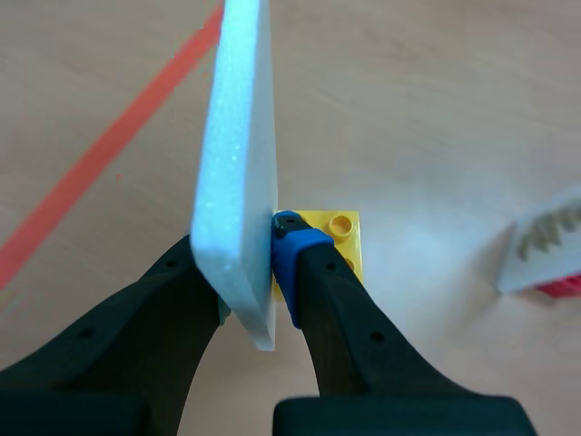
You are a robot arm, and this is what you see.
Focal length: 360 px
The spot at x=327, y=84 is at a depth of 293 millimeters.
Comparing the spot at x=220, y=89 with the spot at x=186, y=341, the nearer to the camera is the spot at x=220, y=89.
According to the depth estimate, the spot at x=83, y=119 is 264 millimeters from the camera.
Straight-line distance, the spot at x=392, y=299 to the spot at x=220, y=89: 184 millimeters.
